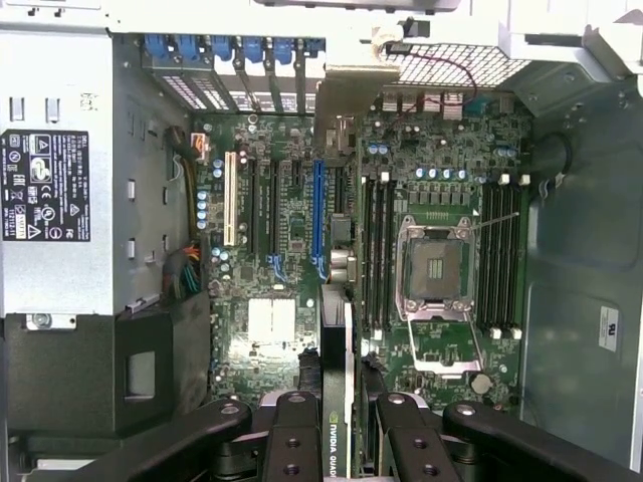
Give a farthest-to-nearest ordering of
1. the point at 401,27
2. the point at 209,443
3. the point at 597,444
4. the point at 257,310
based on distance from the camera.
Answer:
the point at 257,310 → the point at 597,444 → the point at 401,27 → the point at 209,443

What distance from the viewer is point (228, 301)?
383 mm

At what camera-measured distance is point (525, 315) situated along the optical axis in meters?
0.390

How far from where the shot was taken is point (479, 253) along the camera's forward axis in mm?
389

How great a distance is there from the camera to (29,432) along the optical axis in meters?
0.239

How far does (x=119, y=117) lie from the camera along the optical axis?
0.240 m

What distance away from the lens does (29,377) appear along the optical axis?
0.236 metres

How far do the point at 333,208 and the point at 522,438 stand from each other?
1.005 feet

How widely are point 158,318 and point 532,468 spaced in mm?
235

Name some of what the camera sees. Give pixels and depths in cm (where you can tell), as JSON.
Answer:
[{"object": "motherboard", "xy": [272, 320], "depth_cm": 38.4}, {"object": "empty processor socket", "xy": [437, 267], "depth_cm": 38.7}, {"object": "gpu", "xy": [338, 351]}]

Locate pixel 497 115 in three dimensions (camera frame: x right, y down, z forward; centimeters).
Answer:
(17.2, -12.6, 38.2)

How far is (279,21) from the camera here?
225mm

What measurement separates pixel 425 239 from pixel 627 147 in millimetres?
172

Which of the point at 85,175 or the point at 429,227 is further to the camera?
the point at 429,227

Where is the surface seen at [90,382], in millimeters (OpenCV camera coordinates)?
(-138, 82, 236)

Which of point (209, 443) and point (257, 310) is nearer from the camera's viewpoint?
point (209, 443)

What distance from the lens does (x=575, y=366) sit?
0.318m

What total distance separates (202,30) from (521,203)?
32.2cm
